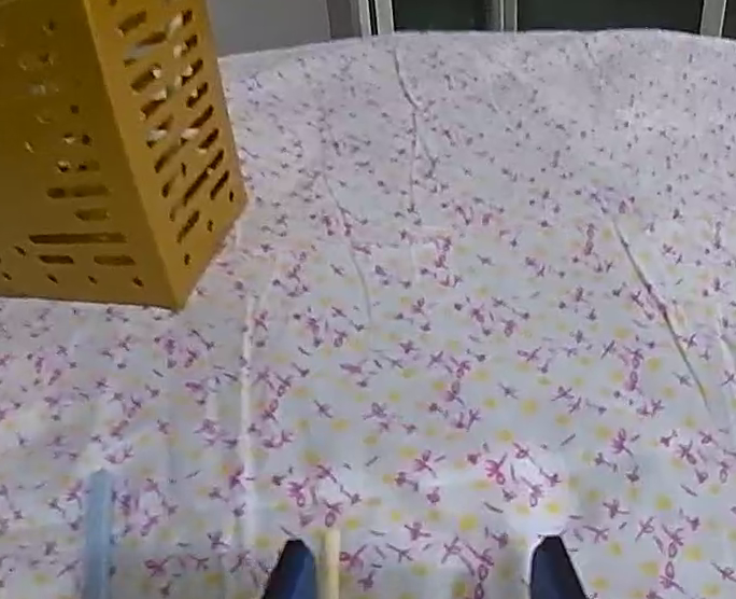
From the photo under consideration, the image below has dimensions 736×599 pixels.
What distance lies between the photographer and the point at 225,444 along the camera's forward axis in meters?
0.198

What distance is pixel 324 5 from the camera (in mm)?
1199

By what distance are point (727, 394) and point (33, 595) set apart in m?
0.223

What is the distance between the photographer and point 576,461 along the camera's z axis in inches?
6.97

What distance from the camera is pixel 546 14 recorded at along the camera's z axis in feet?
4.069

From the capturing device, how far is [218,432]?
0.201 metres

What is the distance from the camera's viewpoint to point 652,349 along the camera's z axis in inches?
8.09

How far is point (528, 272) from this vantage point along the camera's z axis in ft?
0.791

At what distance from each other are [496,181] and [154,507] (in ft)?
0.642

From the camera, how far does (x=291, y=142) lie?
0.336 meters

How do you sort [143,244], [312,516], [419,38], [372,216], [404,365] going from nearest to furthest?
[312,516] < [404,365] < [143,244] < [372,216] < [419,38]

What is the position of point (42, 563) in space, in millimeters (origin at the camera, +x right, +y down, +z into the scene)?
(-100, 76, 172)

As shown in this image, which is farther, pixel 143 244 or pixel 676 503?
pixel 143 244

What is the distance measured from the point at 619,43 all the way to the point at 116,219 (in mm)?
348

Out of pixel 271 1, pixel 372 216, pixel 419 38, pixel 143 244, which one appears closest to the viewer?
pixel 143 244

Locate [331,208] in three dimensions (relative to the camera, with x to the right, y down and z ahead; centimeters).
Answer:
(-1.6, -3.9, 28.5)

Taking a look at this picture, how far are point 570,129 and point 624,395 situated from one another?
172 mm

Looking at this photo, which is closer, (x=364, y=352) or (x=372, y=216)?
(x=364, y=352)

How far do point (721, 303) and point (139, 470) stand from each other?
20.8 centimetres

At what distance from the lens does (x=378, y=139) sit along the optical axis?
1.069 feet

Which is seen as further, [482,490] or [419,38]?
[419,38]

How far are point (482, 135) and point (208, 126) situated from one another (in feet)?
0.445

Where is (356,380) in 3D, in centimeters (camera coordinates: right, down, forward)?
(-0.4, 2.6, 21.0)
